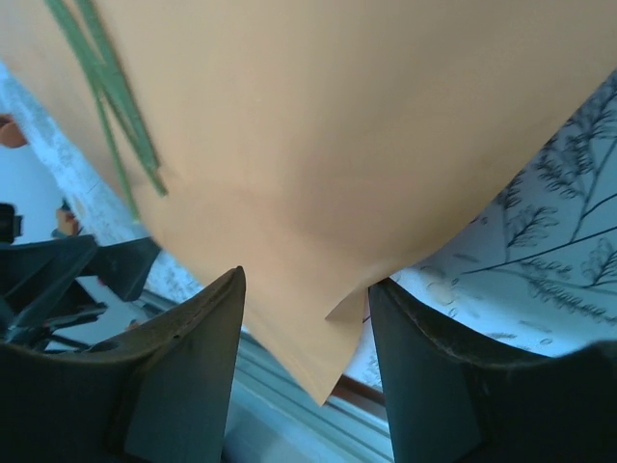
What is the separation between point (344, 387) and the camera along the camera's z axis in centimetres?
25.5

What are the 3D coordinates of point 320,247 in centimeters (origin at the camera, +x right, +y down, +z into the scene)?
(0.5, 0.8, 18.6)

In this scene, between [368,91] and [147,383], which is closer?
[147,383]

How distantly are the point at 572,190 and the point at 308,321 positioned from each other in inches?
6.72

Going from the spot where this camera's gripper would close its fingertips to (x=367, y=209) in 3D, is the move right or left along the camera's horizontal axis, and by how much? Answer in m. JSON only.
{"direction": "right", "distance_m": 0.024}

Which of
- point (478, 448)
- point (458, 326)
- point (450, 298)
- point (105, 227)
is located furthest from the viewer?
point (105, 227)

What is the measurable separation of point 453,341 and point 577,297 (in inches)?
2.19

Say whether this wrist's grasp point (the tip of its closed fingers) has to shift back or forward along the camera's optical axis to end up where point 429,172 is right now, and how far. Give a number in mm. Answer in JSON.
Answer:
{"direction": "back", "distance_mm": 28}

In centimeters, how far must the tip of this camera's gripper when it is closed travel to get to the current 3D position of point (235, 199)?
8.9

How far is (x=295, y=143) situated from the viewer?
0.159 meters

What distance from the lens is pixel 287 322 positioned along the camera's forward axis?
0.855ft

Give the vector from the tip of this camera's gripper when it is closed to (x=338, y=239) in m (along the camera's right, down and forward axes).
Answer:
(0.015, -0.015, 0.023)

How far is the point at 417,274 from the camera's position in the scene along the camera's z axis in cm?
14.9

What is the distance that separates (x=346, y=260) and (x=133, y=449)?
0.406ft

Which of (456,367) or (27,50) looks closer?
(456,367)

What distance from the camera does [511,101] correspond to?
3.71 inches

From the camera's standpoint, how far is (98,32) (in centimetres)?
22.5

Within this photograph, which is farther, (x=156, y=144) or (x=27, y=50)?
(x=27, y=50)

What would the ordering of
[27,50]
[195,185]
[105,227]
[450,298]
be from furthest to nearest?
[105,227], [27,50], [195,185], [450,298]

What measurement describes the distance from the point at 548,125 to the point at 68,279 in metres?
0.325

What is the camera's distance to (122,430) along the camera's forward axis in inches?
2.33

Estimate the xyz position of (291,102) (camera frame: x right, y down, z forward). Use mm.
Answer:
(-7, -50, 148)

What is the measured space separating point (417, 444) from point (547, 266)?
0.211 ft

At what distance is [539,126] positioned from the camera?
93 mm

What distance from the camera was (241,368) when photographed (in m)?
0.414

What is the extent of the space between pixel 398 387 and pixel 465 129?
73mm

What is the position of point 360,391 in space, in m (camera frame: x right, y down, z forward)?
(0.032, 0.103, 0.241)
